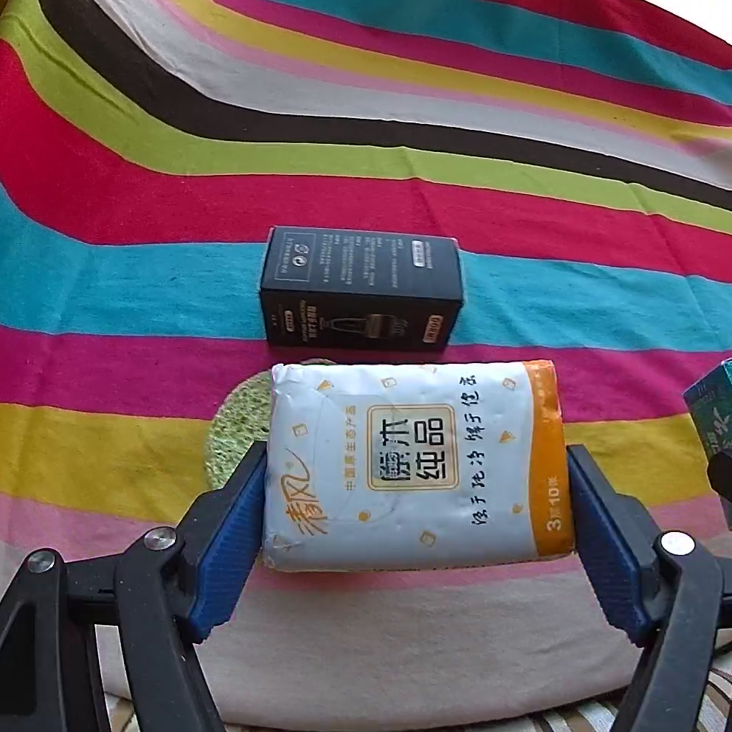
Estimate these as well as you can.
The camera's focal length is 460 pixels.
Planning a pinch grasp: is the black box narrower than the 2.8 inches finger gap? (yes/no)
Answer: yes
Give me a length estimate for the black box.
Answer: approx. 3.2 inches
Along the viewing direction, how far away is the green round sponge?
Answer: approx. 6.2 inches
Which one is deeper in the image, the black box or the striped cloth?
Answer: the striped cloth
